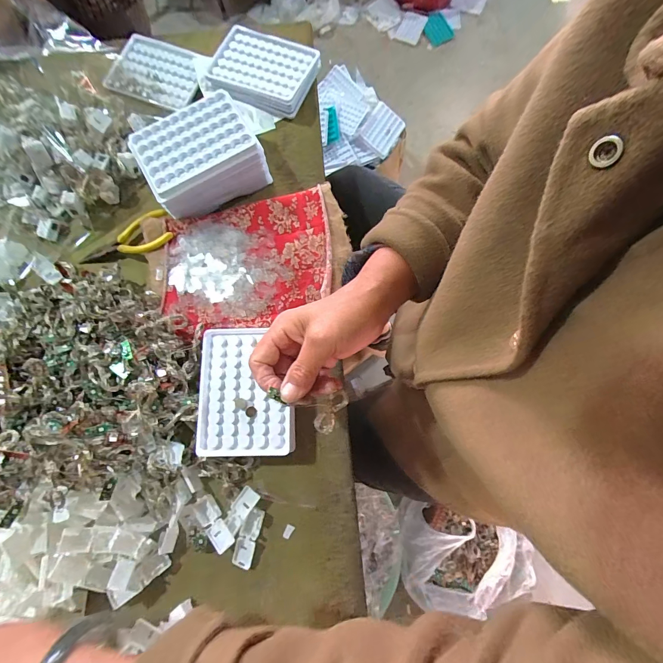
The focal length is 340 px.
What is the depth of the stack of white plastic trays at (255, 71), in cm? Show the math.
Opposite edges: (217, 49), (310, 89)
True span ≈ 13.5 cm
Span in the image = sqrt((310 - 217)^2 + (89 - 49)^2) = 101 px
Depth = focal length * true span / span in the image = 340 * 13.5 / 101 = 45.4 cm
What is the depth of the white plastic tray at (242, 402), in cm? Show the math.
Opposite edges: (242, 328), (242, 457)
True span ≈ 13.6 cm
Span in the image = 457 - 328 = 129 px
Depth = focal length * true span / span in the image = 340 * 13.6 / 129 = 35.8 cm
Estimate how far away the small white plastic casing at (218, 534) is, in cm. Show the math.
Opposite edges: (212, 523), (228, 549)
True span ≈ 3.0 cm
Span in the image = sqrt((228 - 212)^2 + (549 - 523)^2) = 31 px
Depth = focal length * true span / span in the image = 340 * 3.0 / 31 = 32.9 cm
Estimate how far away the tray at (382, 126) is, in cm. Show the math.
Opposite edges: (395, 112), (368, 148)
True span ≈ 11.7 cm
Span in the image = sqrt((395 - 368)^2 + (148 - 112)^2) = 45 px
Depth = focal length * true span / span in the image = 340 * 11.7 / 45 = 88.4 cm
